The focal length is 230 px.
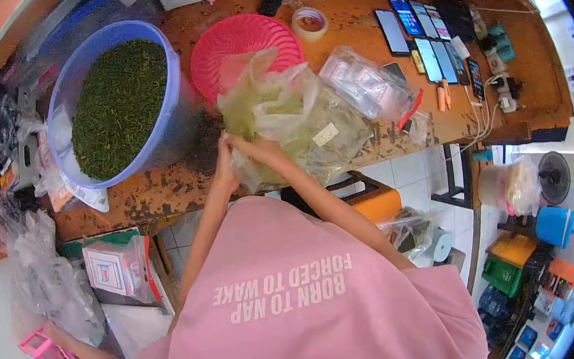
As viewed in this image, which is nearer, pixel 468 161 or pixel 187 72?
pixel 187 72

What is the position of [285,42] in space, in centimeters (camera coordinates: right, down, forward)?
(0.4, -35.4, 50.4)

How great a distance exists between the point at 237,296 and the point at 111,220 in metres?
0.527

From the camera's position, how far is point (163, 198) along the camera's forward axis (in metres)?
0.503

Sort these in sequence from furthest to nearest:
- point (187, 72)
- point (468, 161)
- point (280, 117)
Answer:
point (468, 161) > point (187, 72) > point (280, 117)

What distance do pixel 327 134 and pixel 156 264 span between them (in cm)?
58.2

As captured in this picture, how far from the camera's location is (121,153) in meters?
0.273

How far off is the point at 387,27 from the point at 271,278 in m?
0.720

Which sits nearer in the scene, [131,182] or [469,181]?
[131,182]

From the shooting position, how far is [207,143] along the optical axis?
0.507m

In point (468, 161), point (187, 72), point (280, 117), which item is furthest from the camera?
point (468, 161)

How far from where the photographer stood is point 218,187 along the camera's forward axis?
38.4cm

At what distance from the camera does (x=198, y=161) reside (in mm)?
508

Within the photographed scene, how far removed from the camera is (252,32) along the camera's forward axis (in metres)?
0.490

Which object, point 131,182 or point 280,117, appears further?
point 131,182

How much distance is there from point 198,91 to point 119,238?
0.440 m

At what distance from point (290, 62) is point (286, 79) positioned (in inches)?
2.69

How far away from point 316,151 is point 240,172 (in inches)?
8.18

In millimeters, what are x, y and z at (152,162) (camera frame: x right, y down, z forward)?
(-335, -42, 487)

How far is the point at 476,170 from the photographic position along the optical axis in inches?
39.24

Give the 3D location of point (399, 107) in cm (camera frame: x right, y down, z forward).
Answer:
(30.5, -19.1, 52.9)

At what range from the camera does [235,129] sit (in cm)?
39.2

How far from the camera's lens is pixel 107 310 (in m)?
0.464
